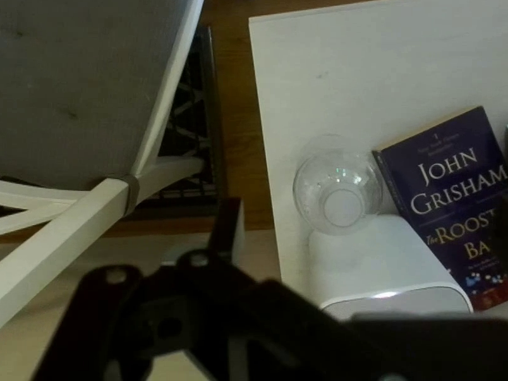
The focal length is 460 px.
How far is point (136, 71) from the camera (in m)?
0.632
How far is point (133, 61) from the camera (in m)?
0.629
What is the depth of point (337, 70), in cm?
46.5
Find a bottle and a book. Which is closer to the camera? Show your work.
Bottle: at (340, 194), depth ≈ 28.4 cm
Book: at (447, 197), depth ≈ 44.3 cm
Compare the depths: 28.4 < 44.3
Closer: bottle
